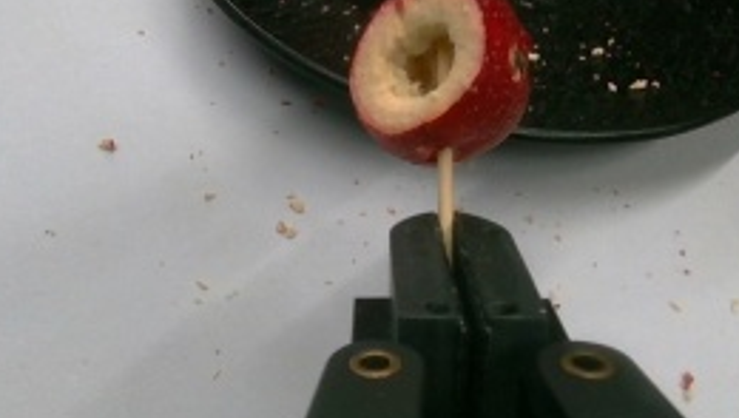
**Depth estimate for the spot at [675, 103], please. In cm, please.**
It's 17.0 centimetres away.

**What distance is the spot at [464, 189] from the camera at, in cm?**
Looks like 16.9 centimetres.

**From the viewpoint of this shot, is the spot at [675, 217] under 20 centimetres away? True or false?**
True.

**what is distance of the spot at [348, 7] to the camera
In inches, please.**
About 7.6 inches from the camera.

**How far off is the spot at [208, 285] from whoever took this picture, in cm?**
I'd estimate 14.3 centimetres.

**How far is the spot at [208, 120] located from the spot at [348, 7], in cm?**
The distance is about 5.7 centimetres.

